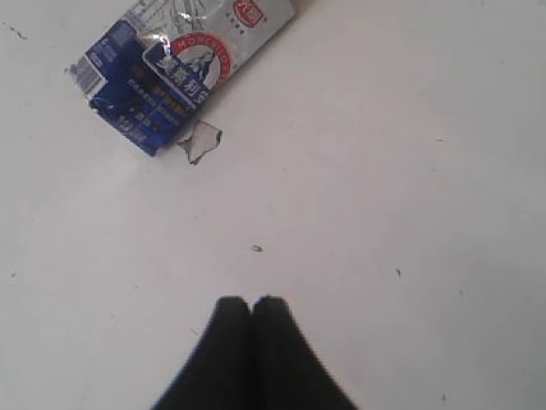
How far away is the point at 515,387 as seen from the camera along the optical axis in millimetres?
194

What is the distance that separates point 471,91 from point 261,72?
0.335ft

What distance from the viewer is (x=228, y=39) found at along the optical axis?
0.937 ft

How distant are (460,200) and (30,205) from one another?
232 mm

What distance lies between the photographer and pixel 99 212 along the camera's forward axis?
0.31 metres

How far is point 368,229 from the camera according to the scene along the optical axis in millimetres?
239

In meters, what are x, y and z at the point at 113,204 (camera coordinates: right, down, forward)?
(-0.080, 0.000, 0.312)

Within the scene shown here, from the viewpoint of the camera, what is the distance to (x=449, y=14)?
10.37 inches

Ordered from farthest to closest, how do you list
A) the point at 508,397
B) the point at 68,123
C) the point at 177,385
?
the point at 68,123, the point at 508,397, the point at 177,385

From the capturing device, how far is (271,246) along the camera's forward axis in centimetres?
25.6

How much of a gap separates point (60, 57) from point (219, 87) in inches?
5.56

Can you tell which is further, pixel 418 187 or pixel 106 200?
pixel 106 200

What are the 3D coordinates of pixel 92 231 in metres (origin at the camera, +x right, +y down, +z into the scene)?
(-0.090, 0.013, 0.311)

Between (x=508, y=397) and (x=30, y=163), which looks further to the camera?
(x=30, y=163)

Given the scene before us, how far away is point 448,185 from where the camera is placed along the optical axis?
0.23 m

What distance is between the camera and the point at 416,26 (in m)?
0.27

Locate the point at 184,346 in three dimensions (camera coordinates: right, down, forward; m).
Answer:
(-0.036, 0.057, 0.255)

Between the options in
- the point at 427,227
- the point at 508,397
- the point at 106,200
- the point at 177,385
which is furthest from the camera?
the point at 106,200

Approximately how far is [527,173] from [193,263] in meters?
0.14

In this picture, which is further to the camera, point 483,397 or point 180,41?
point 180,41

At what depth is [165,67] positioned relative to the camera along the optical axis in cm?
27.7

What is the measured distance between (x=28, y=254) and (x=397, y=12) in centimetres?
21.8

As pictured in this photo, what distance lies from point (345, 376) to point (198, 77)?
0.487 ft
